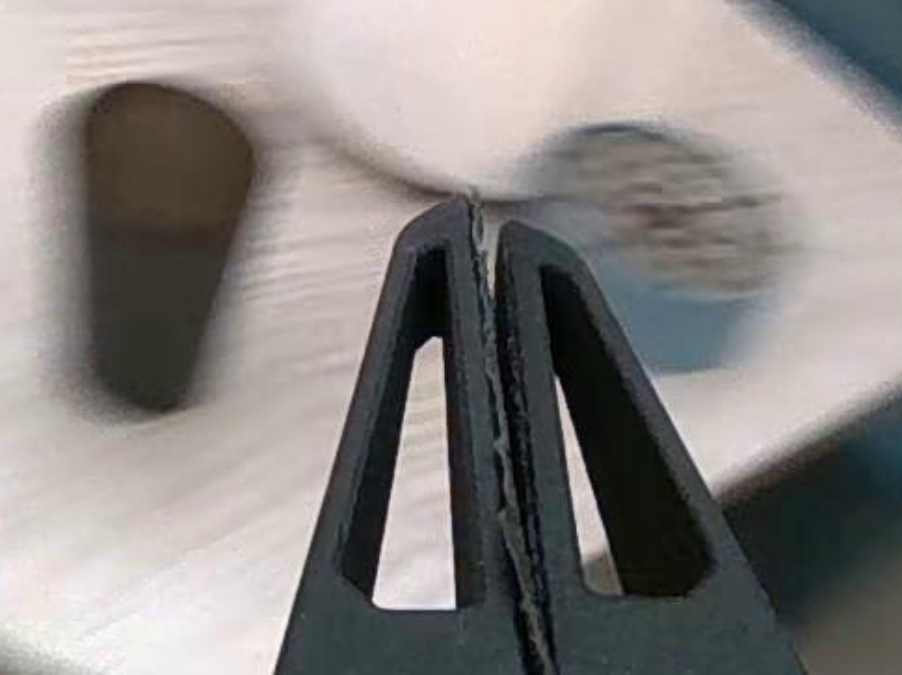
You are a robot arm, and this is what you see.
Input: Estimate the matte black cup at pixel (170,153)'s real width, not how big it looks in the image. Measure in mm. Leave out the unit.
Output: 50
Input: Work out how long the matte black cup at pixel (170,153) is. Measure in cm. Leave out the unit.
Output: 12.4
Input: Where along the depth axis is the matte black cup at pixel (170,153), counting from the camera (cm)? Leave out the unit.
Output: 45.7
